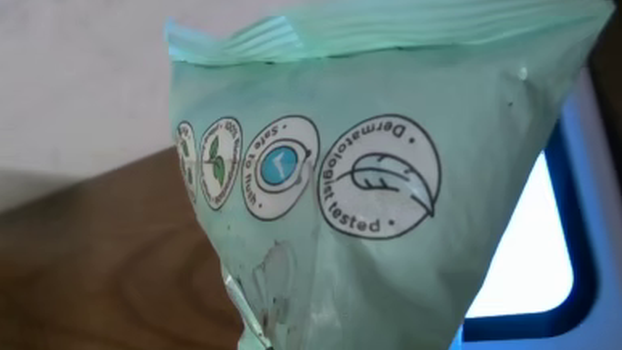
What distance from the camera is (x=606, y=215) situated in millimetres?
114

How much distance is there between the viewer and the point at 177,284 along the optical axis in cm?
33.6

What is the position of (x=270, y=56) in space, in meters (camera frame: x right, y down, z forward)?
(-0.007, -0.022, 0.100)

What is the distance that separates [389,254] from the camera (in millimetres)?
70

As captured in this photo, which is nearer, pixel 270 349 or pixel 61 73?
pixel 270 349

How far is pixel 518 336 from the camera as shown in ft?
0.410

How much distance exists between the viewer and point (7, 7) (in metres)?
0.254

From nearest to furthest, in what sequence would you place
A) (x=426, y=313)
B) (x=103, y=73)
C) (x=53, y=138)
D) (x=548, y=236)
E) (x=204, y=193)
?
(x=426, y=313) → (x=204, y=193) → (x=548, y=236) → (x=103, y=73) → (x=53, y=138)

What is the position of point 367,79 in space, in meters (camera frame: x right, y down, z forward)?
(0.009, -0.015, 0.082)

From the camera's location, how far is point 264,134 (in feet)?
0.288

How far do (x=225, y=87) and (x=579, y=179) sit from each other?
0.081 metres

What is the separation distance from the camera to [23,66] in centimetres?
29.9

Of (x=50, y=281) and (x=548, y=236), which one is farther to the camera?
(x=50, y=281)

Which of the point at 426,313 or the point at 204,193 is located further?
the point at 204,193

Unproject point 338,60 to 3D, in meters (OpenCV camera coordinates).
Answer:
(0.005, -0.020, 0.091)

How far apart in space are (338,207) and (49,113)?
34.0 centimetres

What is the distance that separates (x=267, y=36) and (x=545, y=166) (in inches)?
2.81

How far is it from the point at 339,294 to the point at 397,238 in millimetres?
11

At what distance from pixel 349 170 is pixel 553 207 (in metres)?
0.069

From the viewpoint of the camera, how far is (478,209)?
0.072 meters

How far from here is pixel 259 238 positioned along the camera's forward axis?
0.082 metres

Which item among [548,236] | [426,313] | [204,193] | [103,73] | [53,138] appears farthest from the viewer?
[53,138]

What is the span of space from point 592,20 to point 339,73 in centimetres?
3.9
